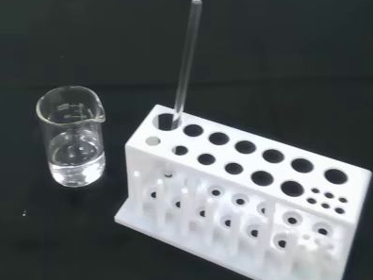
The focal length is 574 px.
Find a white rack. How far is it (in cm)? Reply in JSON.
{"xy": [245, 207], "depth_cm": 56.1}
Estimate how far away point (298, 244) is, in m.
0.544
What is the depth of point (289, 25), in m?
0.918
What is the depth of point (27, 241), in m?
0.600
